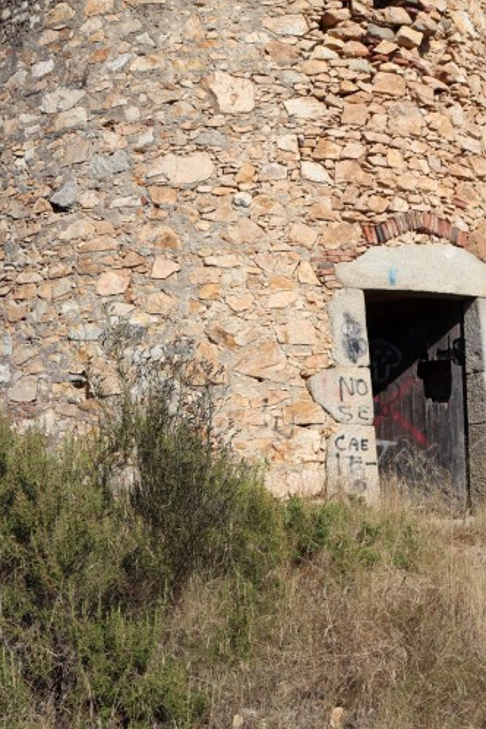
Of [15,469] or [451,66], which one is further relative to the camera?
[451,66]

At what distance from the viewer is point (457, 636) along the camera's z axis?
11.9 ft

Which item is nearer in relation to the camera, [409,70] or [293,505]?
[293,505]

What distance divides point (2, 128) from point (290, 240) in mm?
2452

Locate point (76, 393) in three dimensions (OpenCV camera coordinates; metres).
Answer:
(-1.11, 0.19, 5.81)

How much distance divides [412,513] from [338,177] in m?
2.34

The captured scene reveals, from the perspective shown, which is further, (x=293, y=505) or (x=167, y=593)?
(x=293, y=505)

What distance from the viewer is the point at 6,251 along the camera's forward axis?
249 inches

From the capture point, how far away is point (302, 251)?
19.5 ft

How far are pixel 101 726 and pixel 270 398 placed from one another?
2.93 m

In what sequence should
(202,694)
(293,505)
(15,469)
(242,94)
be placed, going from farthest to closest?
1. (242,94)
2. (293,505)
3. (15,469)
4. (202,694)

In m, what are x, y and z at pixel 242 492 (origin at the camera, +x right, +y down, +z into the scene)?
(-0.01, 0.66, 4.59)

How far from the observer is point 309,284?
591 cm

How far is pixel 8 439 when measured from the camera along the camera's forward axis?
442 cm

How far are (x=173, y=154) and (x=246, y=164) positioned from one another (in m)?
0.51

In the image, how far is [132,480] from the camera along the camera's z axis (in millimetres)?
4659

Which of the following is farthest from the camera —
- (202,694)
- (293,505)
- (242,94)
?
(242,94)

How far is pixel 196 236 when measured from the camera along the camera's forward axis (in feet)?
19.0

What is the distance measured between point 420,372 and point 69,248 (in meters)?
2.96

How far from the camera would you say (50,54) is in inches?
249

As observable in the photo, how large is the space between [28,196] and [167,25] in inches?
62.1

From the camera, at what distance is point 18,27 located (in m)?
6.60

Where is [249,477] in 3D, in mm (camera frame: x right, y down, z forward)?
(35, 632, 4949)
